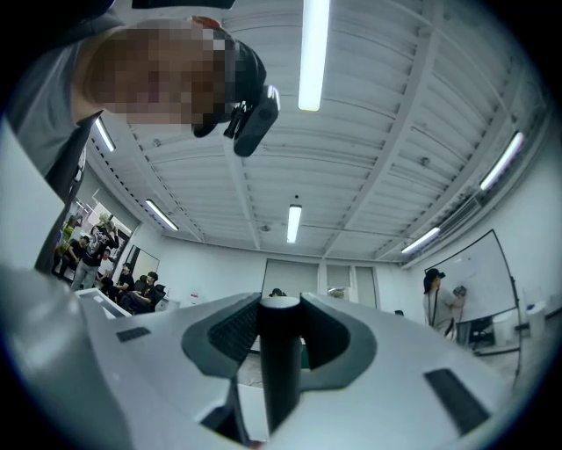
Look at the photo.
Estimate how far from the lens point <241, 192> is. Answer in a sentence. The depth at point <241, 192> is 192 centimeters.
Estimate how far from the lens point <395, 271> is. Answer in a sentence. The depth at point <395, 271> is 340 centimeters.
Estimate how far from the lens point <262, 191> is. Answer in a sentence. The depth at point <262, 191> is 213 centimeters.
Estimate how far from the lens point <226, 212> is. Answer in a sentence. The depth at point <226, 212> is 271 centimeters.
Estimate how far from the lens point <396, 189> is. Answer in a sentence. The depth at point <396, 189> is 170 centimeters.
